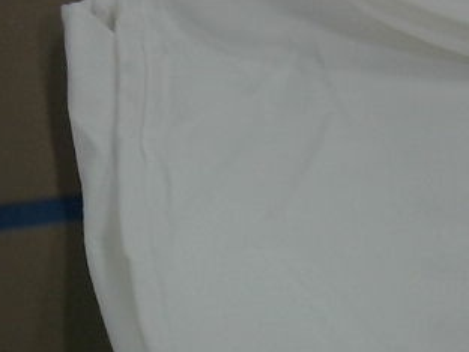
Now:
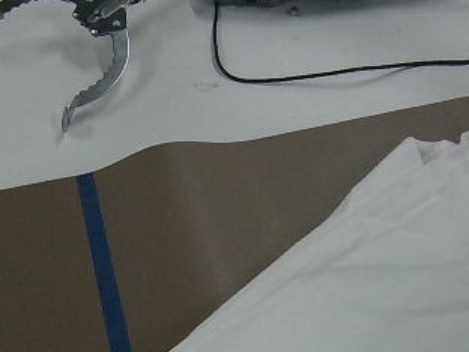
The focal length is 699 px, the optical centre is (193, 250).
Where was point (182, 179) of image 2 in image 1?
out of view
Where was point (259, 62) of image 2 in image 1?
out of view
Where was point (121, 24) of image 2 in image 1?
out of view
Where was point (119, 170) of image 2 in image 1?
out of view
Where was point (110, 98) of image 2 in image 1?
out of view
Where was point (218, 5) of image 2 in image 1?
out of view
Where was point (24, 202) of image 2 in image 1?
out of view
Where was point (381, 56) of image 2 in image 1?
out of view
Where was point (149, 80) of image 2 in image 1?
out of view
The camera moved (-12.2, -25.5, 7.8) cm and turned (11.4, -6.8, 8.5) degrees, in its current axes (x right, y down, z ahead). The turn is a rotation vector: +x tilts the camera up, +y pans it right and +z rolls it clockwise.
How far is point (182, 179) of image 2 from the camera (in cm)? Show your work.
In image 1: out of view, so can't triangulate
Depth ≈ 40.2 cm
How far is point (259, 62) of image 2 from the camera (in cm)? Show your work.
In image 1: out of view, so can't triangulate
Depth ≈ 62.7 cm
